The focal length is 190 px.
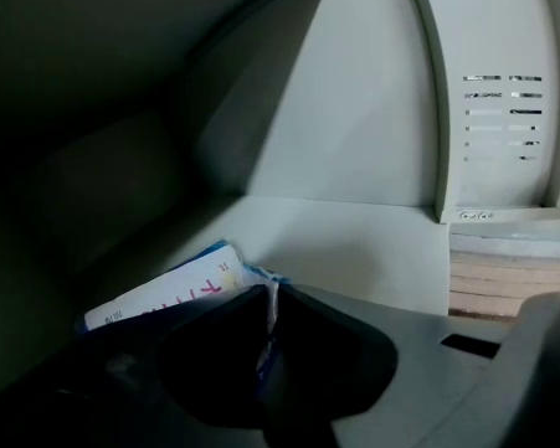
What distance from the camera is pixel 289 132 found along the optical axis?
6.75 inches

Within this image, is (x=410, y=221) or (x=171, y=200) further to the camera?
(x=171, y=200)

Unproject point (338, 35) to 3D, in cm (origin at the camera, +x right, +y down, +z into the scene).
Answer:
(4.6, -13.3, 9.2)

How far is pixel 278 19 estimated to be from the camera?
99 millimetres

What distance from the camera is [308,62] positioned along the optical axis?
11.7 cm

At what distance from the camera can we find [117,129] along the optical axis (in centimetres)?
22.5

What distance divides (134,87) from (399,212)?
0.340 m

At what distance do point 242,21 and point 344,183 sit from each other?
0.185 metres

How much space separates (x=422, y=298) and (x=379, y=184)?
101 mm

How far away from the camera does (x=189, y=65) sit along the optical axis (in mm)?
175

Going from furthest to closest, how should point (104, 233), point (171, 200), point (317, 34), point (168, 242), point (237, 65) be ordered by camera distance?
point (171, 200)
point (104, 233)
point (168, 242)
point (237, 65)
point (317, 34)

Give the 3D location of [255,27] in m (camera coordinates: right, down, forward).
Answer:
(-0.019, -0.173, 0.112)

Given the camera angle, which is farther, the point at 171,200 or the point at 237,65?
the point at 171,200

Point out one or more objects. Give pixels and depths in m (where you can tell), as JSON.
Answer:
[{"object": "packet", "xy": [170, 293]}, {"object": "compartment floor", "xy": [363, 238], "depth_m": 0.137}]

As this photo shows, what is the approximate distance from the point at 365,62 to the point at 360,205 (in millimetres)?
120

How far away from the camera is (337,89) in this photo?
0.122 meters

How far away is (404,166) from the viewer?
0.133m

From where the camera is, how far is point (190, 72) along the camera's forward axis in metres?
0.183
